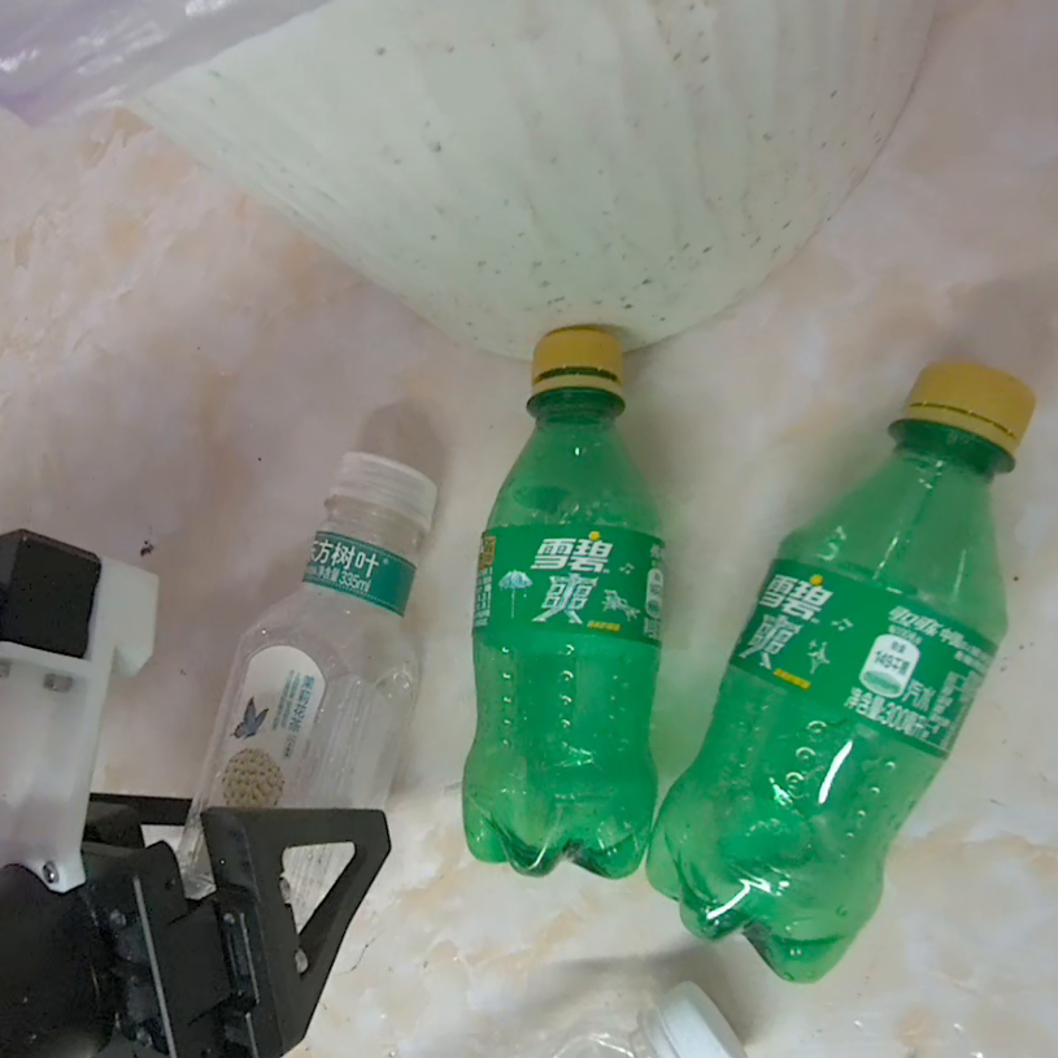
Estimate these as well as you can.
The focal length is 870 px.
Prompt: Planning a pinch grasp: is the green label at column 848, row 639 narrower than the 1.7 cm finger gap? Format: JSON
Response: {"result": false}

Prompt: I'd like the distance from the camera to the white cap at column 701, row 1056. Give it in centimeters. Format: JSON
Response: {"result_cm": 26.1}

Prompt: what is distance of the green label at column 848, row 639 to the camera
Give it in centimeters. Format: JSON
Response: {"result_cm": 22.1}

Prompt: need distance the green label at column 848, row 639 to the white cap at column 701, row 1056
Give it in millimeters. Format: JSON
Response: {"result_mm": 125}

